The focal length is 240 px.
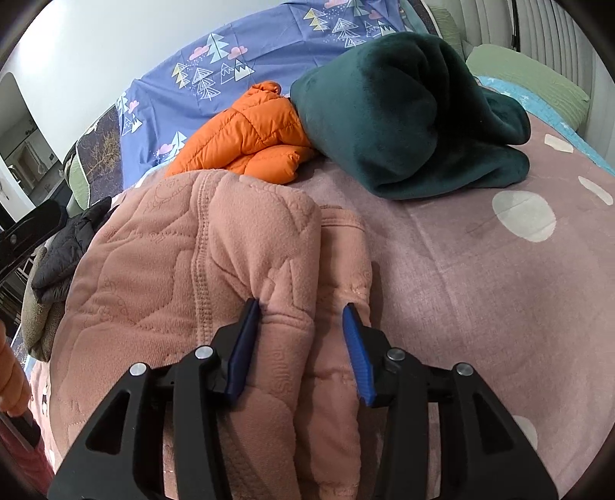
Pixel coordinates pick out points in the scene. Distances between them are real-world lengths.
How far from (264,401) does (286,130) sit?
267 mm

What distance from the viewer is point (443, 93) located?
124mm

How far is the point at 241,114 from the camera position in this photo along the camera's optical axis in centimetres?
25.3

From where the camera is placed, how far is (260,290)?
112 millimetres

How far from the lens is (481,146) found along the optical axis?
156 mm

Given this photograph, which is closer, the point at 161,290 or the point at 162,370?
the point at 162,370

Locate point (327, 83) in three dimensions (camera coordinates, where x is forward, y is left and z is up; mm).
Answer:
(159, -17, 135)

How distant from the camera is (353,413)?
0.285 ft

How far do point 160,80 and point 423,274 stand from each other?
47.68 inches

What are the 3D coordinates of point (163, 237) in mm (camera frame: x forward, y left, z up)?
(124, 87, 8)

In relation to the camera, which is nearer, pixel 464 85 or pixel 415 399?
pixel 415 399

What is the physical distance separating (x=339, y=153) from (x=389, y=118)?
0.201ft

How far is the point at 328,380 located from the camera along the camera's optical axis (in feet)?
0.314

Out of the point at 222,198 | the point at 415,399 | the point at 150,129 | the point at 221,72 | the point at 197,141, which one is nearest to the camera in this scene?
the point at 415,399

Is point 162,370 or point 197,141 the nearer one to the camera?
point 162,370

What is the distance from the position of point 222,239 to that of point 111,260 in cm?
7.6

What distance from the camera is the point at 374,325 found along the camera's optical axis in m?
0.134

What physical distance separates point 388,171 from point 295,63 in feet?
2.774

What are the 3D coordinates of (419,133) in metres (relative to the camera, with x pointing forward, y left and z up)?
(0.127, -0.072, 0.074)

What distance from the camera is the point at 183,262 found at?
0.117m

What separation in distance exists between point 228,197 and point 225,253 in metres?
0.035

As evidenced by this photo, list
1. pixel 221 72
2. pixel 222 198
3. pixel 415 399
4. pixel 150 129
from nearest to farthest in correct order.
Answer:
pixel 415 399, pixel 222 198, pixel 221 72, pixel 150 129

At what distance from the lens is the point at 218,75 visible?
2.344 ft
